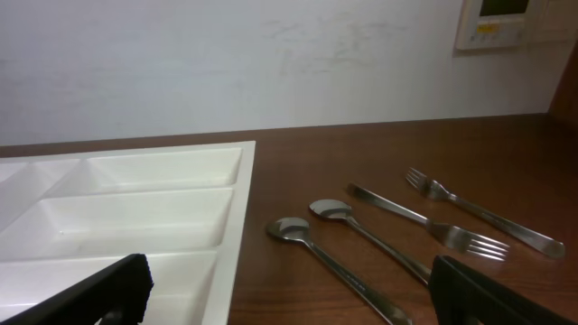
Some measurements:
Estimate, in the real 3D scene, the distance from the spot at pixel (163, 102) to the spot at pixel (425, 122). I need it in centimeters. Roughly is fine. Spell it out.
fifty-four centimetres
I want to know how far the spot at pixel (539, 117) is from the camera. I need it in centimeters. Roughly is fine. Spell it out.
fifty-nine centimetres
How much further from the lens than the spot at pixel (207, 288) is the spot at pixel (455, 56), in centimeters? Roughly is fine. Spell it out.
thirty centimetres
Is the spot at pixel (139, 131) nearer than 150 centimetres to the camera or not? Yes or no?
yes
